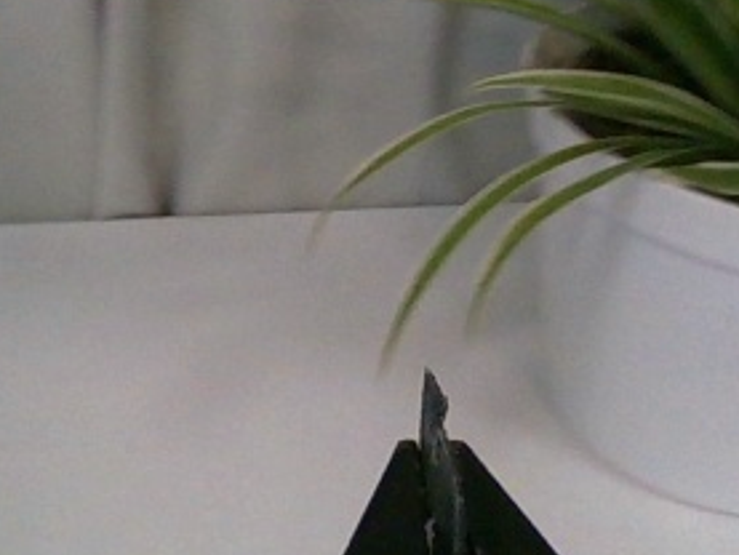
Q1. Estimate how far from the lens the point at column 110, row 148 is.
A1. 0.494 m

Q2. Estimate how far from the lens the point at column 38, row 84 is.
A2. 0.466 m

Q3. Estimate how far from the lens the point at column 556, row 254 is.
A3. 0.372 m

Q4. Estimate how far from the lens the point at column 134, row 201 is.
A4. 0.525 m

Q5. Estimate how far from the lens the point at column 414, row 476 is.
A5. 0.092 m

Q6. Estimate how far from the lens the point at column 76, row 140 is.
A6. 0.491 m

